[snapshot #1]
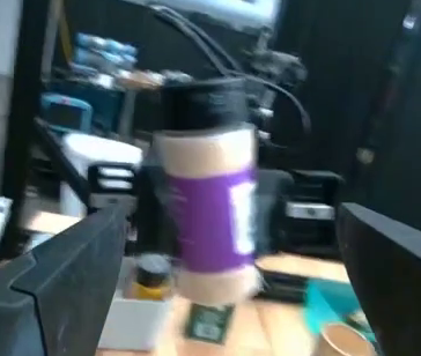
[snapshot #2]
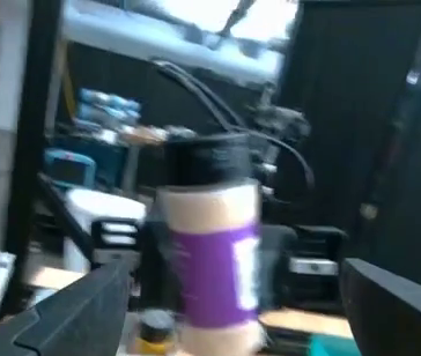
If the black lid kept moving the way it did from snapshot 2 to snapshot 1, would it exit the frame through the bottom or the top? the top
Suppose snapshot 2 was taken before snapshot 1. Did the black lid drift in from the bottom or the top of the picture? the bottom
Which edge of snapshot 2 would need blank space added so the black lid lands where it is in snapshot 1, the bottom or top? bottom
